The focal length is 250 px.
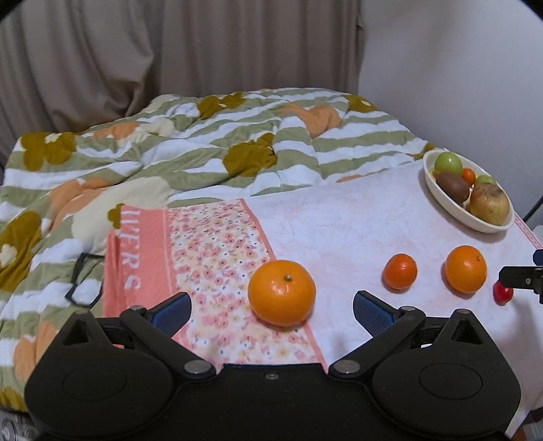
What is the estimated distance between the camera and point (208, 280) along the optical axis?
0.254 metres

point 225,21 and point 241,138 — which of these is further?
point 225,21

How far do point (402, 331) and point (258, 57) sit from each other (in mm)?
1403

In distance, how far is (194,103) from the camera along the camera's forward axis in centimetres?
95.0

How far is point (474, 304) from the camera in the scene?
22.7 cm

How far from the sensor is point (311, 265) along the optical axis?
26.8cm

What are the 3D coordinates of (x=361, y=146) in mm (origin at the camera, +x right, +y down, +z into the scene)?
(303, -308, 793)

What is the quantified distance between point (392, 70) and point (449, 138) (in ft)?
1.499

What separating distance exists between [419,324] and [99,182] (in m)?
0.802

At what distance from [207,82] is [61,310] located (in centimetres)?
122.3

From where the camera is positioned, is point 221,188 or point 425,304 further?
point 221,188

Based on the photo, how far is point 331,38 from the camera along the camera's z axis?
1.095m

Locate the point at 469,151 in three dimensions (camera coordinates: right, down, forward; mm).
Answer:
(807, -349, 763)

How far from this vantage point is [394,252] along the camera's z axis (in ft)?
0.912

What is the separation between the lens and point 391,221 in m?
0.311

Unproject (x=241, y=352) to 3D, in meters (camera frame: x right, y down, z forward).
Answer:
(-0.027, 0.103, 0.207)

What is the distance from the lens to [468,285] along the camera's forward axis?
0.713 feet

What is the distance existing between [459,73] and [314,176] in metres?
0.811

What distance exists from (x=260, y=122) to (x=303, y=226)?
2.205ft

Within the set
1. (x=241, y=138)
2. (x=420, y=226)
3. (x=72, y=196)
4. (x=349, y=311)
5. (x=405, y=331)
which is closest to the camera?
(x=405, y=331)

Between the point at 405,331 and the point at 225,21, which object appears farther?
the point at 225,21

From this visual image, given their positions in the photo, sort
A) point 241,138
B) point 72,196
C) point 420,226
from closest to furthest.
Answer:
point 420,226 < point 72,196 < point 241,138

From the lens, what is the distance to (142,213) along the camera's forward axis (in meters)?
0.312
